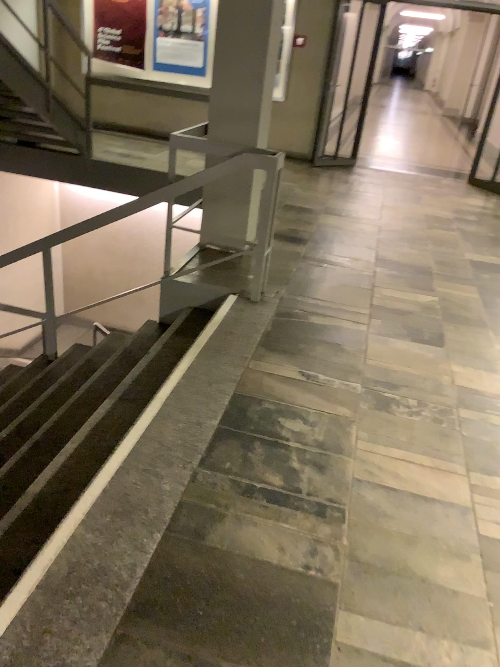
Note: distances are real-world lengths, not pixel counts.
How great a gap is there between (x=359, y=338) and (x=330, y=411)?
790 mm

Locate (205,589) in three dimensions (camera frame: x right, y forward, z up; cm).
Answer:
(-13, 163, -78)

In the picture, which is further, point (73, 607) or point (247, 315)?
point (247, 315)

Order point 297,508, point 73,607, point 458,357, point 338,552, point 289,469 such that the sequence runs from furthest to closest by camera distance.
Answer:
point 458,357, point 289,469, point 297,508, point 338,552, point 73,607

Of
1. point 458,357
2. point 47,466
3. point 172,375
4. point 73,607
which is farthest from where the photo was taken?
point 458,357

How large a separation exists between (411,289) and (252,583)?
2.84 m

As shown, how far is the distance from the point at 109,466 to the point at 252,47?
2978mm

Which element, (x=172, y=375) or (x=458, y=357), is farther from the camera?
(x=458, y=357)

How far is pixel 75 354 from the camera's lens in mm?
3889

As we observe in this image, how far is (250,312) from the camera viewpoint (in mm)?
3357

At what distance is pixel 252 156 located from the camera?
3.30m

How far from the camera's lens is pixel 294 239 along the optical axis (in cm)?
475

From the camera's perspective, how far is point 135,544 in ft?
5.73

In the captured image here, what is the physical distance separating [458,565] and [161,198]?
8.59 feet

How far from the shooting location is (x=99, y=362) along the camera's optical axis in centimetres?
351

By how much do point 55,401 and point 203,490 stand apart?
1.40 meters

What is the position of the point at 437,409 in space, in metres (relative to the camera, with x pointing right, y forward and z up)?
(0.91, 2.65, -0.40)

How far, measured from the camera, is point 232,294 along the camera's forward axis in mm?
3559

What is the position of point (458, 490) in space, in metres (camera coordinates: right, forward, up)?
(0.82, 2.16, -0.64)

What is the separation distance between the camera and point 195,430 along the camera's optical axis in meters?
2.30

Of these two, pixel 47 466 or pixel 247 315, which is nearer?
pixel 47 466

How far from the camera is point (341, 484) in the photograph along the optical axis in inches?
83.0

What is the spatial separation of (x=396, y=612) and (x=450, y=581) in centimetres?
25
